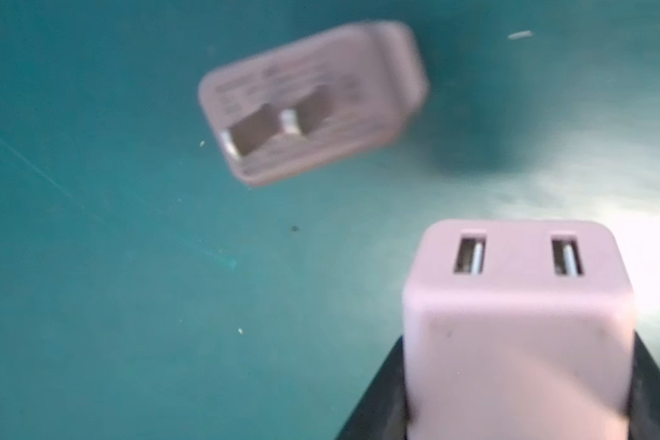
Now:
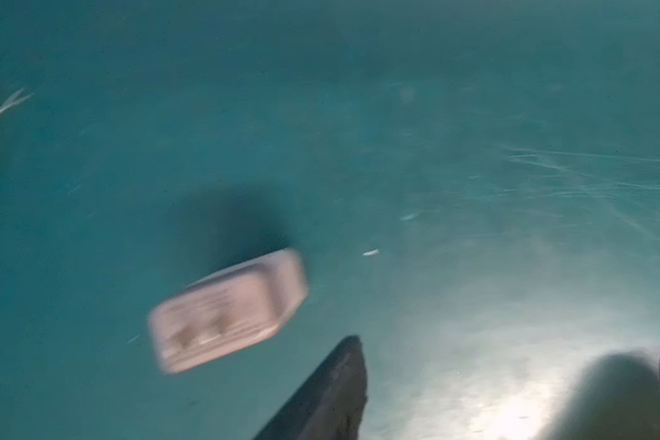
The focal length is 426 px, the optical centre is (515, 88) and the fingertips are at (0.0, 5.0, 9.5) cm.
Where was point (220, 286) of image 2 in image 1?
[305, 53]
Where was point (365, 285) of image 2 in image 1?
[511, 85]
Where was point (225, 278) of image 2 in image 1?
[311, 41]
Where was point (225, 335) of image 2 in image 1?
[320, 133]
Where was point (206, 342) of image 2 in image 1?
[293, 142]
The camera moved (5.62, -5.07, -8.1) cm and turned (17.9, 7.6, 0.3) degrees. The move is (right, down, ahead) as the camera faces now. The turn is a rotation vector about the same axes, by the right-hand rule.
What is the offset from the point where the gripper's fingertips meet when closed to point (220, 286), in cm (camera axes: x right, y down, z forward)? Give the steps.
In image 1: (305, 53)
Lens distortion: small, but non-square pixels can throw off triangulation
Depth by eye ≈ 16.4 cm
Right of the camera ≈ -11.4 cm
Down from the camera ≈ 7.1 cm
Offset = (right, down, depth) - fingertips = (-11.4, 7.1, 16.4) - (0.0, 5.0, 9.5) = (-11.4, 2.1, 6.9) cm
Between the fingers? no
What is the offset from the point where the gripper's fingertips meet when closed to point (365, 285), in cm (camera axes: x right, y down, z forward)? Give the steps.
In image 1: (511, 85)
Lens distortion: small
With the camera's turn undone = (511, 85) rotated by (-17.9, -7.6, -0.3) degrees = (452, 223)
Disparity in x = 452 - 365 = 87 px
Pixels from centre = 452 - 515 = -63 px
Depth = (focal length × move right - pixels from centre × move ahead) / disparity = (426 × 5.62 - (-63) × (-8.1)) / 87 = (2394.12 - 510.3) / 87 = 1883.82 / 87 = 21.7 cm
Right of the camera ≈ -7.6 cm
Down from the camera ≈ 9.3 cm
Offset = (right, down, depth) - fingertips = (-7.6, 9.3, 21.7) - (0.0, 5.0, 9.5) = (-7.6, 4.3, 12.2) cm
Between the fingers? no
